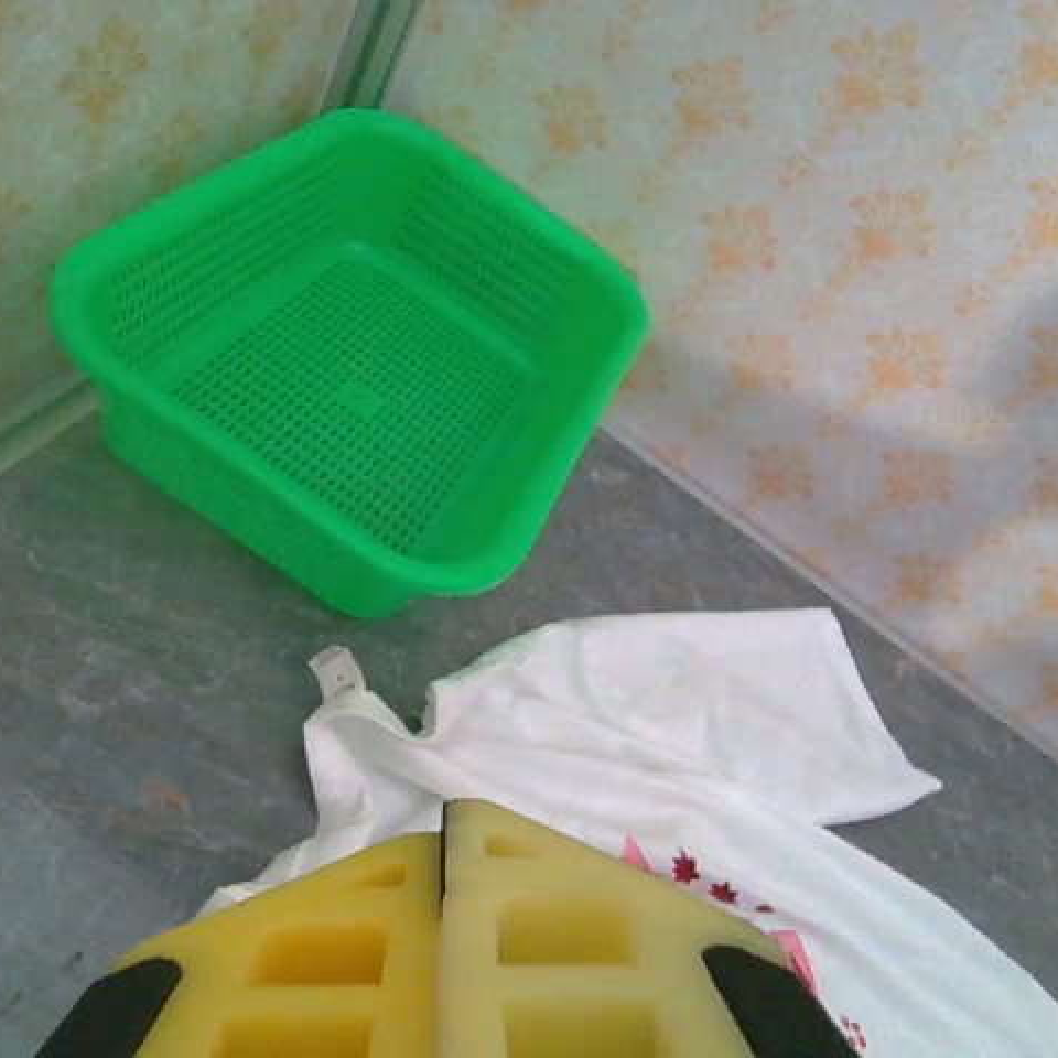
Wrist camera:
How wide does the green perforated plastic basket measure? Tell me briefly.
I'd put it at 26.1 cm.
Measure how far the white fabric at (x=695, y=743) and the green perforated plastic basket at (x=347, y=342) are from each other. Tell me briefly.
Straight line: 34.8 cm.
Which has the larger depth value, the white fabric or the green perforated plastic basket? Tell me briefly.
The green perforated plastic basket, it's more distant.
